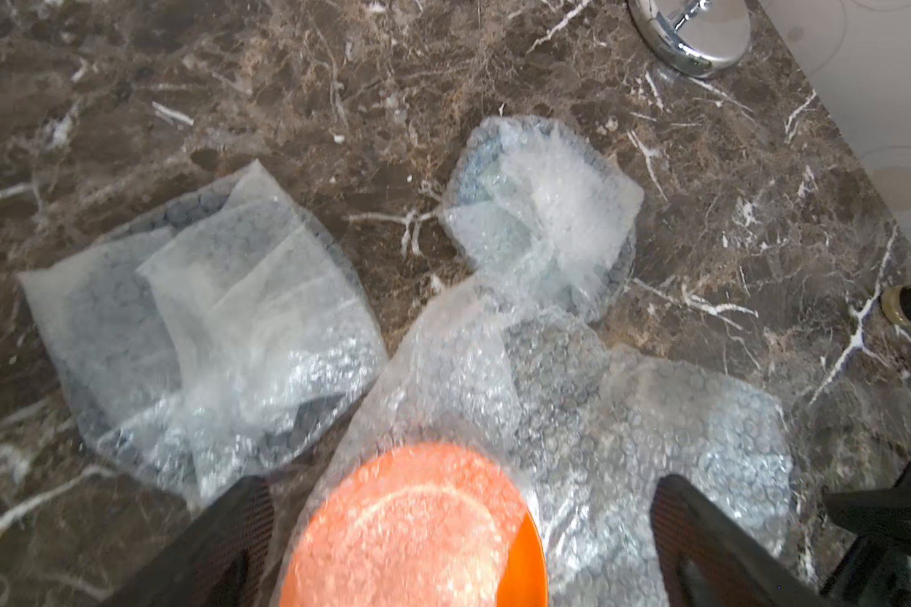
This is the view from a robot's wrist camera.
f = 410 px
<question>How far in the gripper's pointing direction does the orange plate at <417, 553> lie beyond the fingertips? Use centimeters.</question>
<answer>8.0cm.</answer>
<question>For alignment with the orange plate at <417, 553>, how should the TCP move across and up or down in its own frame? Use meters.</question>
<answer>0.024m left / 0.159m down.</answer>
